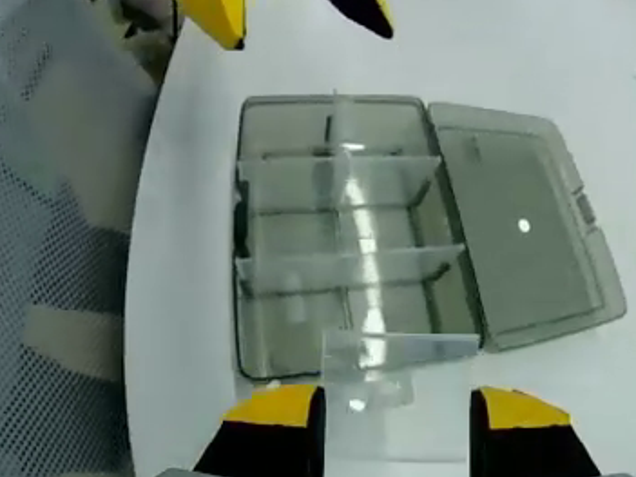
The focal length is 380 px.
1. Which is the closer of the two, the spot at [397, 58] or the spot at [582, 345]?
The spot at [582, 345].
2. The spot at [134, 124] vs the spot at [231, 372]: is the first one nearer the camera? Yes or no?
No.
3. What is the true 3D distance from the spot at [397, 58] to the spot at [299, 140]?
Approximately 5 in.
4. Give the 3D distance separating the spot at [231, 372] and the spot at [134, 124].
Approximately 8 in.
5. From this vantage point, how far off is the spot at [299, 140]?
Approximately 10 in.
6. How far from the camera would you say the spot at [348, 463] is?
Approximately 7 in.
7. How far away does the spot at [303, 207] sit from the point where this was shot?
Approximately 10 in.
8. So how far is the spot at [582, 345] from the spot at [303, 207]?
Approximately 8 in.
